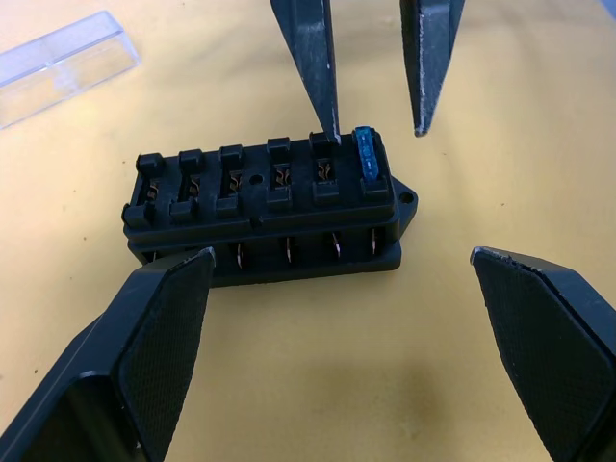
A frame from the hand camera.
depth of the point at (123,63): 9 inches
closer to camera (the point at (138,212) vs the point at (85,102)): the point at (138,212)
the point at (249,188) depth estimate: 5 inches
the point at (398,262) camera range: 5 inches
